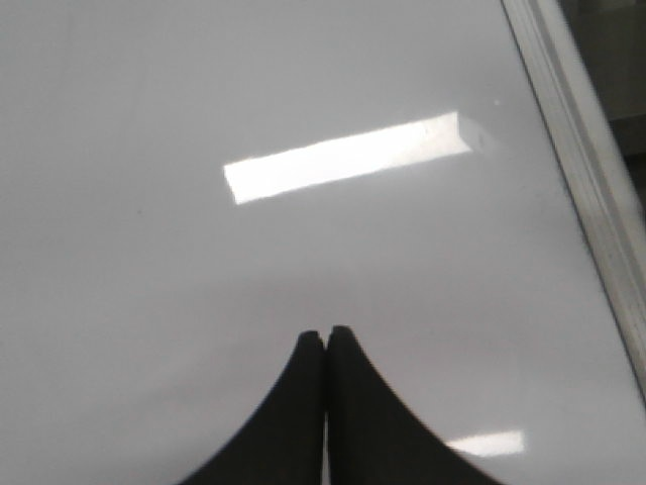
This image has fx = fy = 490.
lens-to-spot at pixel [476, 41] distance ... 19 cm
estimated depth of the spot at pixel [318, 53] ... 19 cm
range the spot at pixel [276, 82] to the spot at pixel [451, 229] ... 9 cm
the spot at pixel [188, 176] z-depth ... 19 cm
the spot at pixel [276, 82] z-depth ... 19 cm
